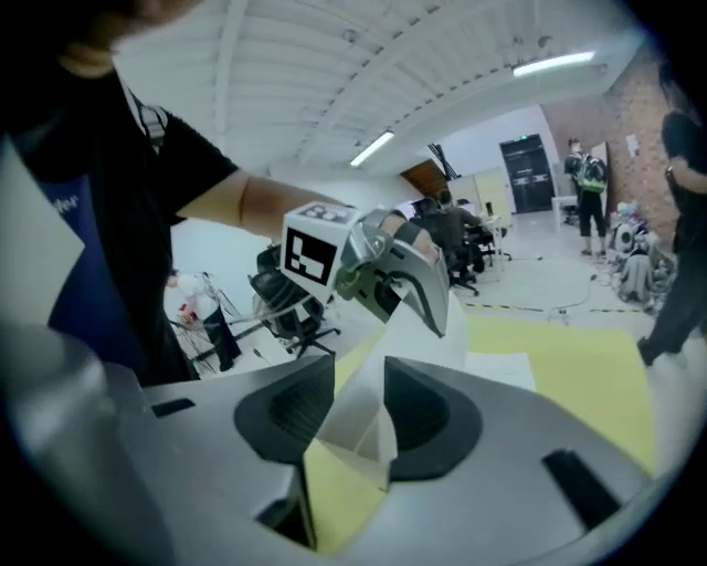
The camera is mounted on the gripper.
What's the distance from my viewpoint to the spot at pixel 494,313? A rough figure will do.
Approx. 127 centimeters.
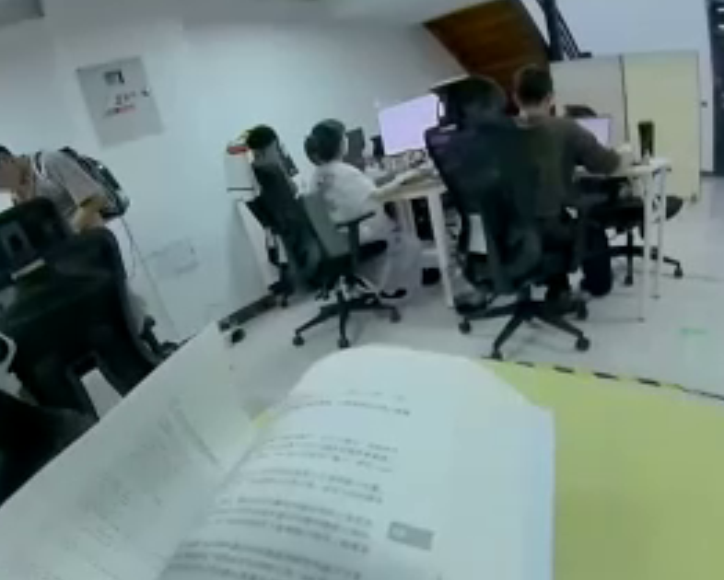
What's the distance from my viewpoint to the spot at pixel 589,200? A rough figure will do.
Approx. 162 centimeters.
